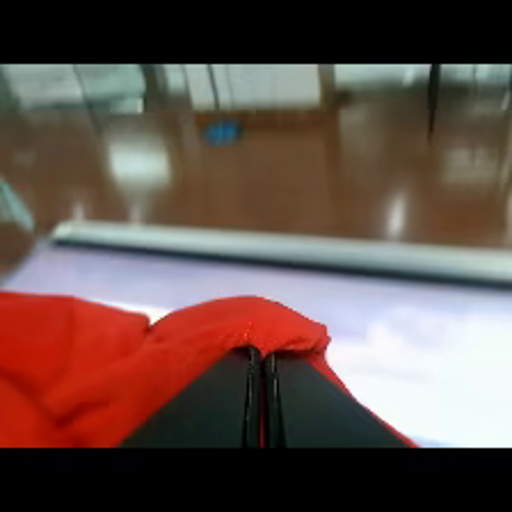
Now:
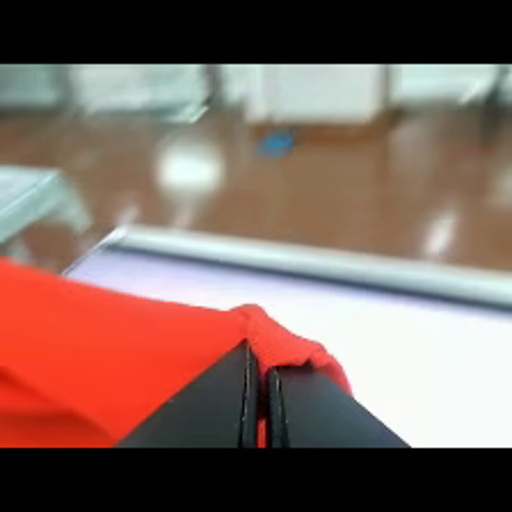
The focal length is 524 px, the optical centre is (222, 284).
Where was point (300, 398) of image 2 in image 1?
on the gripper
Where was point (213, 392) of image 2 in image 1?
on the gripper
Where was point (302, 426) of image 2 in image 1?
on the gripper
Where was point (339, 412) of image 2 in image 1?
on the gripper
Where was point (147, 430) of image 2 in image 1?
on the gripper
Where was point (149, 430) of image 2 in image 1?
on the gripper
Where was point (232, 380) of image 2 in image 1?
on the gripper
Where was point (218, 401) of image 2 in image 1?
on the gripper
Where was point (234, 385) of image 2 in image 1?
on the gripper
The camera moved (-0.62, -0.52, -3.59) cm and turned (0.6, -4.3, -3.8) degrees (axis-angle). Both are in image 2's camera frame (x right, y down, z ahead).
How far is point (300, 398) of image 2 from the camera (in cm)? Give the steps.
In image 1: it moves with the camera, so can't triangulate
Estimated depth: about 12.0 cm
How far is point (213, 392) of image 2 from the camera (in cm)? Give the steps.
In image 1: it moves with the camera, so can't triangulate
Estimated depth: about 12.0 cm
